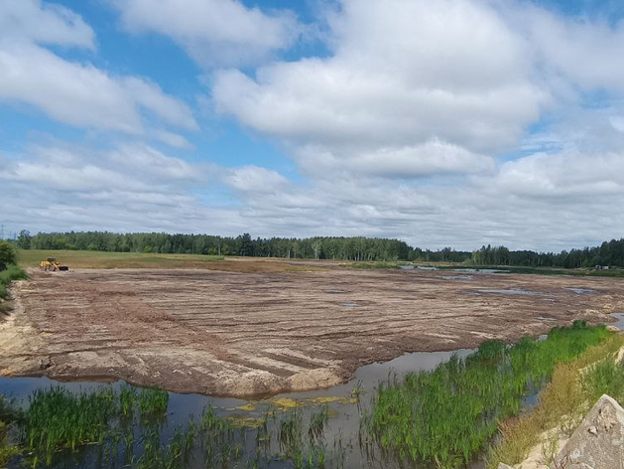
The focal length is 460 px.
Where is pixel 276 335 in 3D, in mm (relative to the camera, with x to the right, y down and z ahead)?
(-1687, 4757, 21609)

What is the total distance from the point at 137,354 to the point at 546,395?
13.6 m

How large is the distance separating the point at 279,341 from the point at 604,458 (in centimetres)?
1509

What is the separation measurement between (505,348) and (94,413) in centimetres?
1630

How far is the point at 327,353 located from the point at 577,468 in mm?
12518

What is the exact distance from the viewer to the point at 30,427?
9.41 metres

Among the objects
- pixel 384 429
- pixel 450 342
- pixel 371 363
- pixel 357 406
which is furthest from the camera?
pixel 450 342

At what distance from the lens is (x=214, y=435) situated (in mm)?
10023

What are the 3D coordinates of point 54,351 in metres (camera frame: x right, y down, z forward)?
(-9.60, 4.34, 17.03)

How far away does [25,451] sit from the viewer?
28.7ft

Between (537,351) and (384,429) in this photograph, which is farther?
(537,351)

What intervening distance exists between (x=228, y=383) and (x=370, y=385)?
4620mm

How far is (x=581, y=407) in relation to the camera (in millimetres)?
10414

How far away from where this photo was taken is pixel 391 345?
2108 centimetres

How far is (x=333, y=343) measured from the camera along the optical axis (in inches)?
816

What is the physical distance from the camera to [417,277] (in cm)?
7931

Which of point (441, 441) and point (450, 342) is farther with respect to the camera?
point (450, 342)

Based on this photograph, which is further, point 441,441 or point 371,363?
point 371,363

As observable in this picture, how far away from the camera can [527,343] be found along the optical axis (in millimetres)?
19859

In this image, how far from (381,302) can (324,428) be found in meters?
26.4

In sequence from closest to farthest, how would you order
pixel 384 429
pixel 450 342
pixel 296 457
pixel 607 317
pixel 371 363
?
1. pixel 296 457
2. pixel 384 429
3. pixel 371 363
4. pixel 450 342
5. pixel 607 317

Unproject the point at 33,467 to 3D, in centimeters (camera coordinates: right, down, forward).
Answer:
(-501, 418, 823)

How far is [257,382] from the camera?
14211mm
